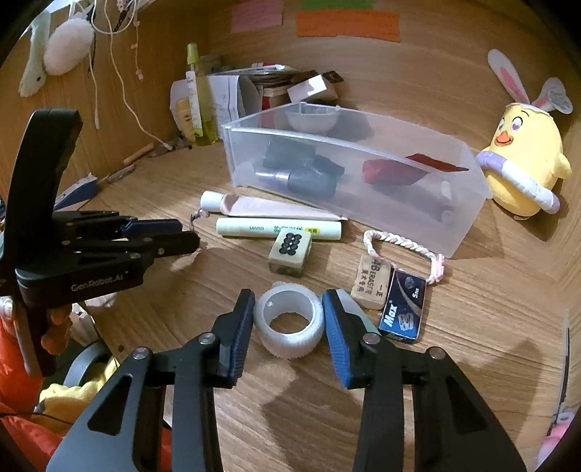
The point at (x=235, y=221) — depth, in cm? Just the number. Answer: 19.1
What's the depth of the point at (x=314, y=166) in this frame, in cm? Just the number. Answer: 19.0
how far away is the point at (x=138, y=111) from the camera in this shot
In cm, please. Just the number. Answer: 34.8
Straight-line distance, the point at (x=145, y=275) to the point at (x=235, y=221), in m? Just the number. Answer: 0.095
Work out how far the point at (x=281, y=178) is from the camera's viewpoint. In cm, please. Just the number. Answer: 22.2
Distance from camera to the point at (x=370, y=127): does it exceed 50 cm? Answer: no
